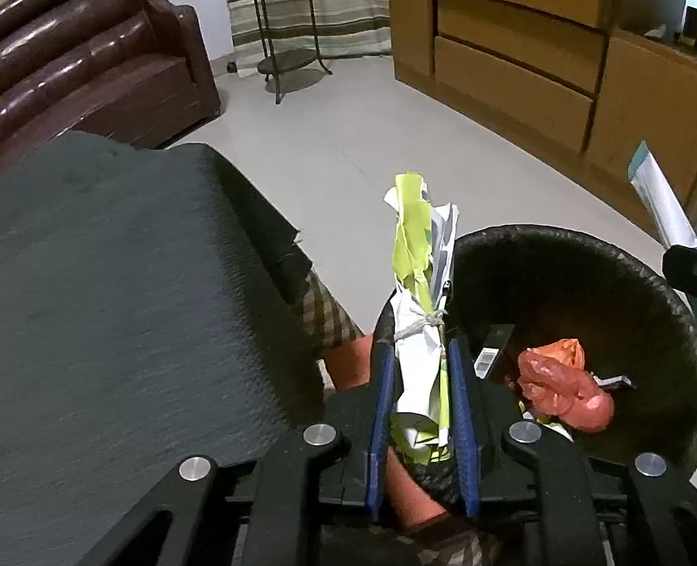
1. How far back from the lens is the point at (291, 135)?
1.4 meters
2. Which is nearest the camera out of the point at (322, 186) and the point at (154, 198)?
the point at (154, 198)
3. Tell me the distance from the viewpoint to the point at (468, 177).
1.1 meters
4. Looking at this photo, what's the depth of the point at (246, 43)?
1.8 meters
